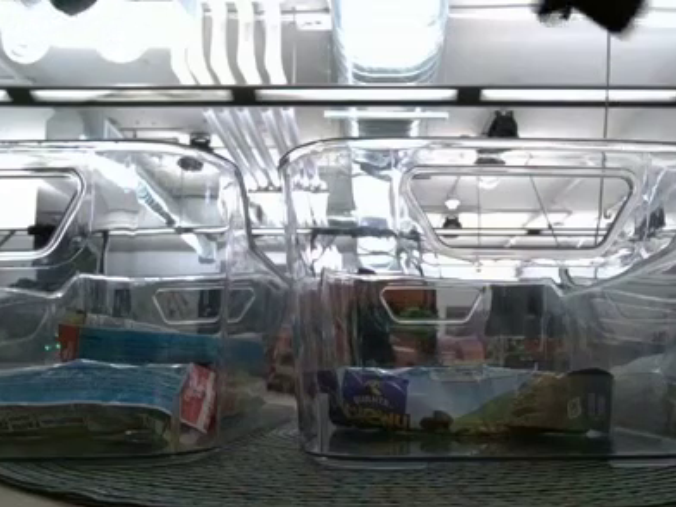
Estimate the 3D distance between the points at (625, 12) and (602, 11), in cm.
2.3
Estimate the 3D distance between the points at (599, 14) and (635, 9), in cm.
2.8
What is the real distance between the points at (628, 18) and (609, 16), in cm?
2.0
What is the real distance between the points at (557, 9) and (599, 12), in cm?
9.4
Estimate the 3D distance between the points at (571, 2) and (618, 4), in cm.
9.7
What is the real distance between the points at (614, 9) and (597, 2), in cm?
1.3
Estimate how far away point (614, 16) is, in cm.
38.6
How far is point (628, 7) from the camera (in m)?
0.364
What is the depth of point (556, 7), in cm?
31.5
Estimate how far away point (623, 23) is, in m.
0.377
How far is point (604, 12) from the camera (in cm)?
38.8
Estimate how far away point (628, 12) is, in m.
0.367
